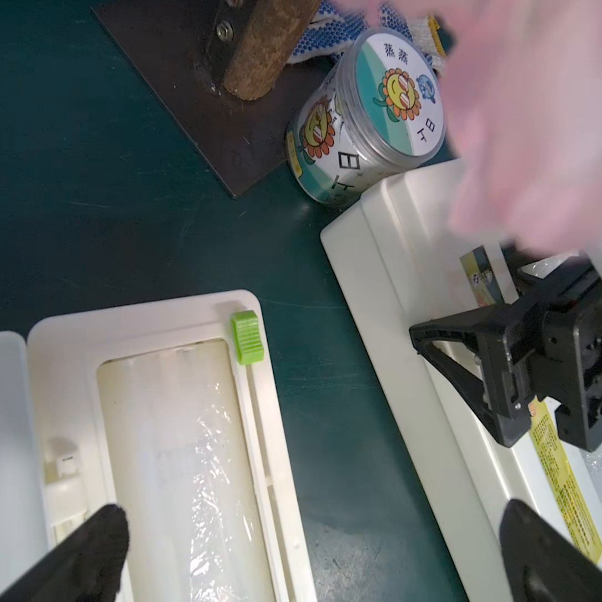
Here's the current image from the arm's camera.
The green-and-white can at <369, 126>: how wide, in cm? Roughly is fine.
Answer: 8 cm.
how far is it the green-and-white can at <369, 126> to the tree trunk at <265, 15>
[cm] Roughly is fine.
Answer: 8 cm.
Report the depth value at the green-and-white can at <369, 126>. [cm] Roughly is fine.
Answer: 22 cm.
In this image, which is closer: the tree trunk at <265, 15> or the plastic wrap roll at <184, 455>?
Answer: The plastic wrap roll.
